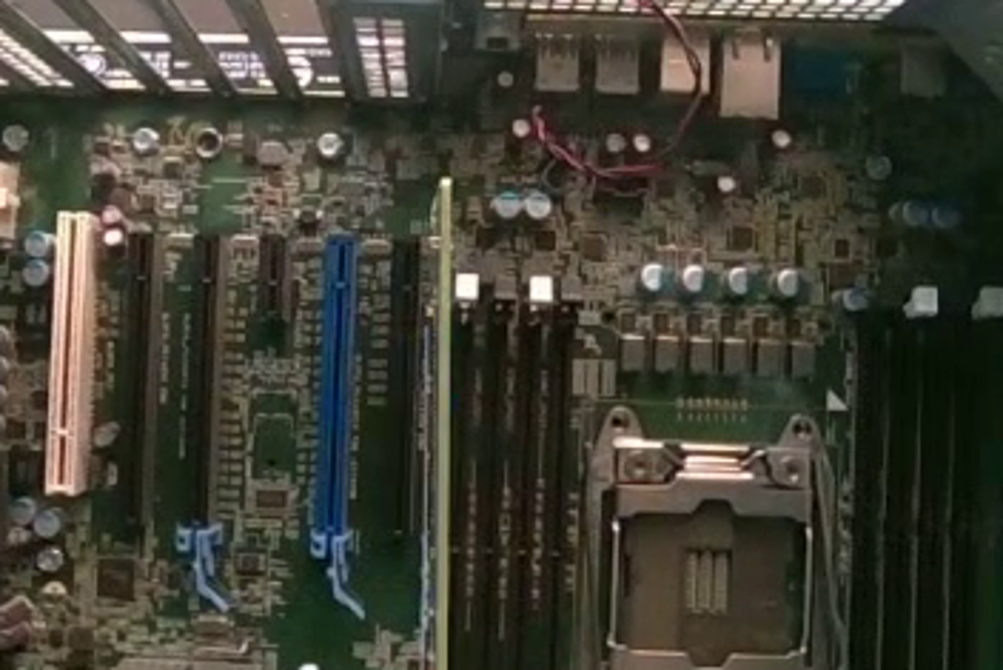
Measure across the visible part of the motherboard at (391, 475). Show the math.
Real span ≈ 30.6 cm
Opposite edges: (13, 467), (1001, 488)
Span in pixels = √((1001 − 13)² + (488 − 467)²) = 988 px
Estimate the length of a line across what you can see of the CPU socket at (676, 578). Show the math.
Real span ≈ 7.6 cm
Opposite edges: (584, 574), (831, 586)
Span in pixels = √((831 − 584)² + (586 − 574)²) = 247 px
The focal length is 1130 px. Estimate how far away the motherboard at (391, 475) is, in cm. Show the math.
Distance = focal length × real span ÷ span in pixels = 1130 × 30.6 ÷ 988 = 35.0 cm
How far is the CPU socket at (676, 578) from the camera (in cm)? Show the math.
Distance = focal length × real span ÷ span in pixels = 1130 × 7.6 ÷ 247 = 34.8 cm
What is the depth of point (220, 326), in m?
0.349
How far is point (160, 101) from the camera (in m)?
0.356
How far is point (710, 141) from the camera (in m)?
0.351
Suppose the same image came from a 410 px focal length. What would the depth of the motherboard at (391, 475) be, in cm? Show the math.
Distance = focal length × real span ÷ span in pixels = 410 × 30.6 ÷ 988 = 12.7 cm
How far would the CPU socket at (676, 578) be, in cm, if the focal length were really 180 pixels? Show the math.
Distance = focal length × real span ÷ span in pixels = 180 × 7.6 ÷ 247 = 5.5 cm
